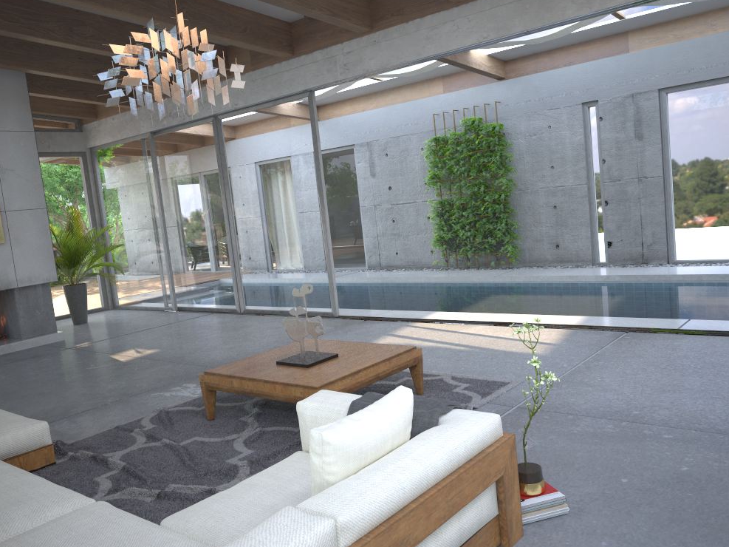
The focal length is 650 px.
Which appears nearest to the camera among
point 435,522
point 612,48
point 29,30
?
point 435,522

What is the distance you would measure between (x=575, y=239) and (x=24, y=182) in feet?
25.7

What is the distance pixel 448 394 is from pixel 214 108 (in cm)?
582

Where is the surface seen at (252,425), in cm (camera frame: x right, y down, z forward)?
(-73, 98, 423)

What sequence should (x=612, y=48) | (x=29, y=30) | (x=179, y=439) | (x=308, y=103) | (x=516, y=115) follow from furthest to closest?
(x=516, y=115), (x=612, y=48), (x=308, y=103), (x=29, y=30), (x=179, y=439)

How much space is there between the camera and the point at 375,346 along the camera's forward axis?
4623 mm

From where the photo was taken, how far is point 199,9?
6.63m

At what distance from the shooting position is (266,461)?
11.8 feet

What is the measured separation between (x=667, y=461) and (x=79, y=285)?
873 cm

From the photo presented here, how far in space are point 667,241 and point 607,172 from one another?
1.32m

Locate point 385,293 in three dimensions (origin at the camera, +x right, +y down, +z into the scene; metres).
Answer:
(0.32, 0.31, 10.05)

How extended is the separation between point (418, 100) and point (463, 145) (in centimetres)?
139

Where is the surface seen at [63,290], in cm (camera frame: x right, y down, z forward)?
(-491, 28, 1067)

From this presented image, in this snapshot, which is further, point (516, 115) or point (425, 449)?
point (516, 115)

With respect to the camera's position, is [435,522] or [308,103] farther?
[308,103]

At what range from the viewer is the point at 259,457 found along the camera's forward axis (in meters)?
3.62

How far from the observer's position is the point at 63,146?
10.6 meters

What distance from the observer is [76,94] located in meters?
9.16

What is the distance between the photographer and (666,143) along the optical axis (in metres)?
9.25

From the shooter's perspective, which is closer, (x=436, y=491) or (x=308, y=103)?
(x=436, y=491)

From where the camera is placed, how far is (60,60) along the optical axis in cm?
791

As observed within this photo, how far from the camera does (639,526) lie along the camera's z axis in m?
2.56

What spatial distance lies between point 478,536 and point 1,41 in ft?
25.0
